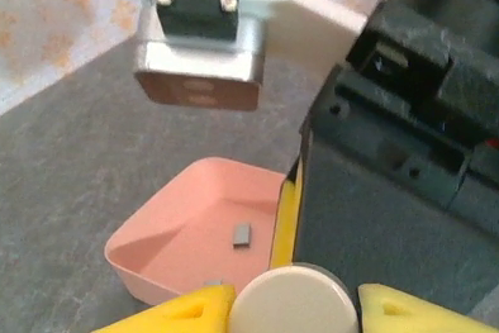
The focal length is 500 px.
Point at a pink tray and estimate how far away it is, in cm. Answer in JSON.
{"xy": [171, 248], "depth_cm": 40.1}
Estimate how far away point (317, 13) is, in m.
0.147
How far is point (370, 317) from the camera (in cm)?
7.5
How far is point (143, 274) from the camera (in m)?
0.381
